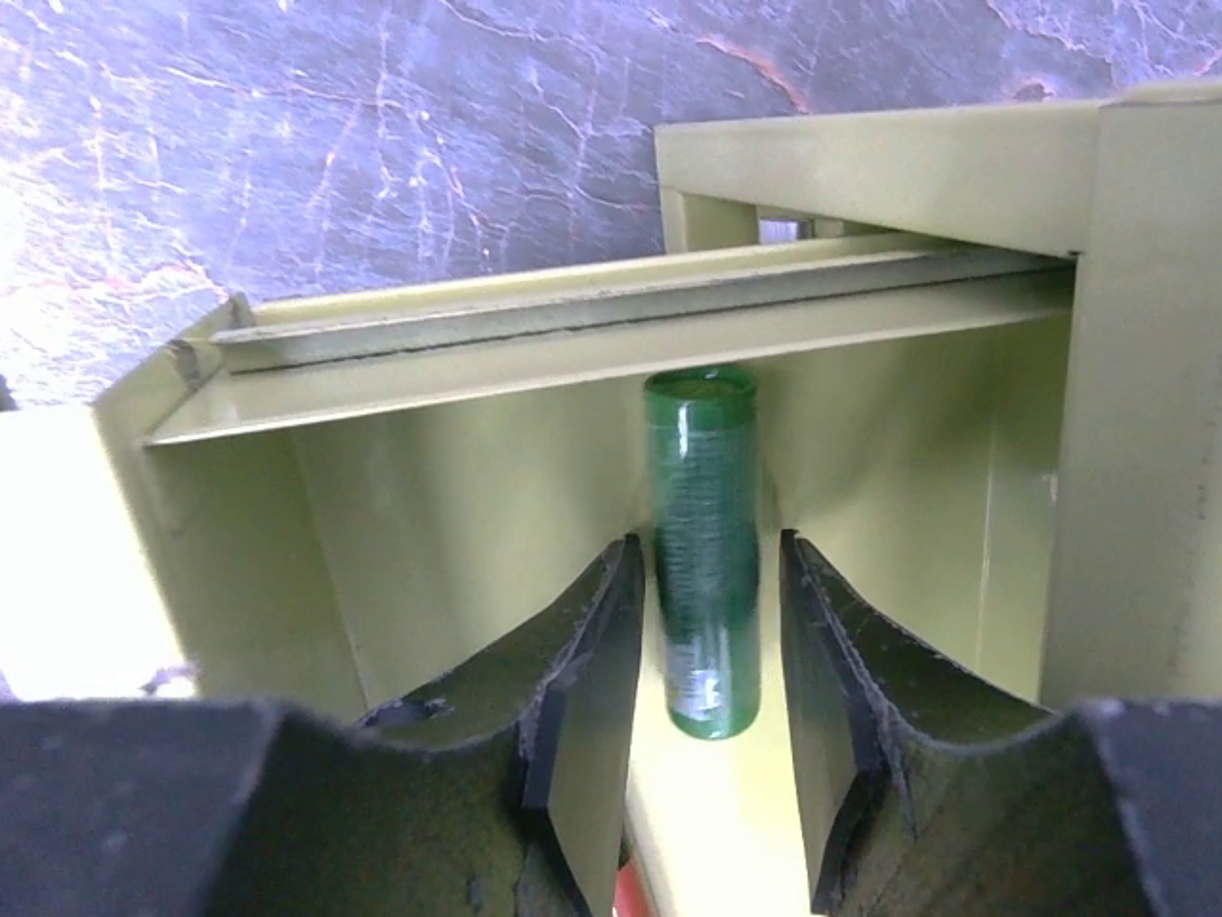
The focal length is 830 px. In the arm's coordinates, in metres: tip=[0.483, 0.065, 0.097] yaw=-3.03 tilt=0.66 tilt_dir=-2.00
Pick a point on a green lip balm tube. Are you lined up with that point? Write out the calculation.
Green lip balm tube: at (695, 400)
Where the gripper would land if it went straight down: (709, 554)
Gap right in the picture ≈ -0.006 m
Gap up in the picture ≈ 0.032 m
Picture right, in the arm's axes = (cos(yaw), sin(yaw)) = (cos(-3.03), sin(-3.03)) = (-0.994, -0.111)
Picture up, in the arm's axes = (-sin(yaw), cos(yaw)) = (0.111, -0.994)
Move = gap right × picture right + gap up × picture up = -0.006 × (-0.994, -0.111) + 0.032 × (0.111, -0.994) = (0.010, -0.031) m
Goal = tip + move = (0.483, 0.065) + (0.010, -0.031) = (0.493, 0.034) m
Length of the move = √(0.010² + (-0.031)²) = 0.033 m
Lined up (within 0.02 m)? 0.033 ≥ 0.02, so no
